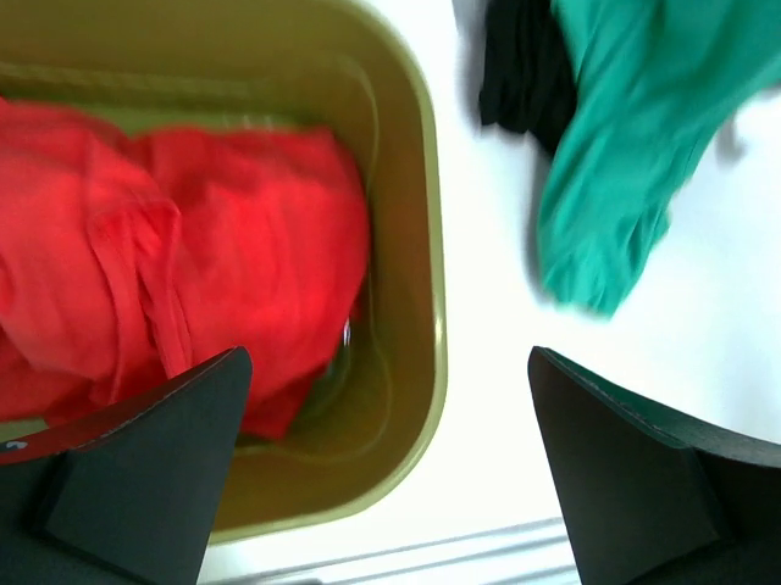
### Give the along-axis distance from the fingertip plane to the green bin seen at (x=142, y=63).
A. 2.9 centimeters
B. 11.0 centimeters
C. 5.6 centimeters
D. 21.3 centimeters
D

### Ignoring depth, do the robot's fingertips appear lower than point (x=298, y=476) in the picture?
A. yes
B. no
B

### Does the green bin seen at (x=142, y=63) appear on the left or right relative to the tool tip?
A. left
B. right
A

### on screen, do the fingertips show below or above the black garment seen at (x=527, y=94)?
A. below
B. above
A

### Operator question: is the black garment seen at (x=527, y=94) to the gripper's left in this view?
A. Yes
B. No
B

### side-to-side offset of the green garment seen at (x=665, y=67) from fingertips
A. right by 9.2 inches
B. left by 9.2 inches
A

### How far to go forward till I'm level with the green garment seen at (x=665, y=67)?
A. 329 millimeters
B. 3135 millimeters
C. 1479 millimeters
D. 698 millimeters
A

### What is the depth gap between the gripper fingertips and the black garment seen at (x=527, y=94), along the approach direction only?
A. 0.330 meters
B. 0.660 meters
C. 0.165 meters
A

